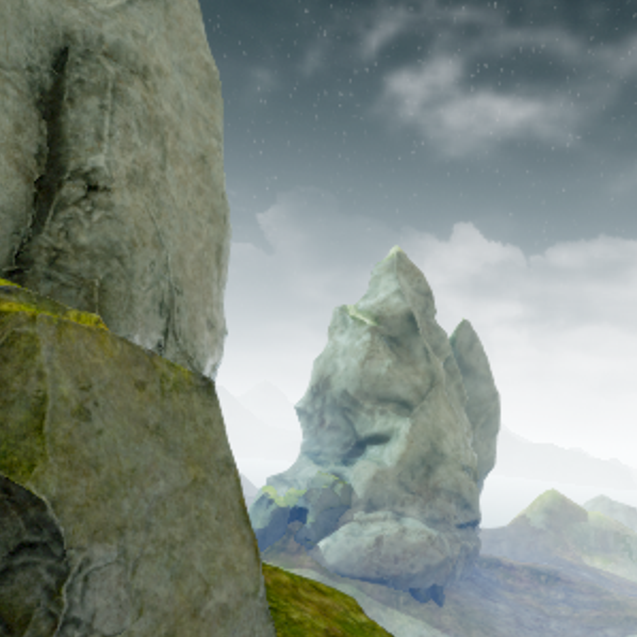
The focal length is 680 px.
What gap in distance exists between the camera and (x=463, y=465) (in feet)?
182

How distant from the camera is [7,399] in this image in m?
7.50

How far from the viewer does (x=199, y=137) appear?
51.1 feet

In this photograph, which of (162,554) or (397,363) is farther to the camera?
(397,363)

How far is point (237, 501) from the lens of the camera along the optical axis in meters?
9.15

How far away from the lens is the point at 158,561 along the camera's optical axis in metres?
7.77

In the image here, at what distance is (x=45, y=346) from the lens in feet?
26.3

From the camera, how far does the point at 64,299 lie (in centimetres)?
1118

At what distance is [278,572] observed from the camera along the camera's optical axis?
1247 cm

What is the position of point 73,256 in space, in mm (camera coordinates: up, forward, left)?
(961, 11550, 3897)

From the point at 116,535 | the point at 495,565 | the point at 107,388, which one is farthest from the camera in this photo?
the point at 495,565

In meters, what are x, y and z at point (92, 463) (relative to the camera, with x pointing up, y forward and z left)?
(-1.59, 7.60, 2.41)

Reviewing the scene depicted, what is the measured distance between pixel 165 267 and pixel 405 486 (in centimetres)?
4265

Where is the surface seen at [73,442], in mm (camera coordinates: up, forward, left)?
(-1351, 7555, 2585)

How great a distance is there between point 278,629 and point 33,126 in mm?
8884

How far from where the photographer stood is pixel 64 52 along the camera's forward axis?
1240 centimetres

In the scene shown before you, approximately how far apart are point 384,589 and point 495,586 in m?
12.3

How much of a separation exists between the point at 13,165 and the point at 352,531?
41602mm

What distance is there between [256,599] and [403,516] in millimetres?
43688

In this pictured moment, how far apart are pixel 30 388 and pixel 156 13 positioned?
987cm

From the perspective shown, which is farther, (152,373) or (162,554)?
(152,373)

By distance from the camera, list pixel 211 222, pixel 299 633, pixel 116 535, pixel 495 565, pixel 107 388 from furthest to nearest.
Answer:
1. pixel 495 565
2. pixel 211 222
3. pixel 299 633
4. pixel 107 388
5. pixel 116 535
